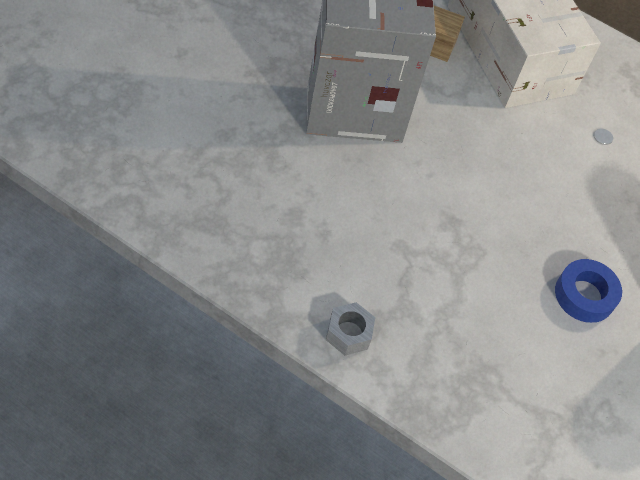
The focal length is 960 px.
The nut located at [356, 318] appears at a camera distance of 34.0 inches.
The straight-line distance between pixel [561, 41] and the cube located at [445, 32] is 4.9 inches.
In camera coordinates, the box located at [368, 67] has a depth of 35.4 inches.
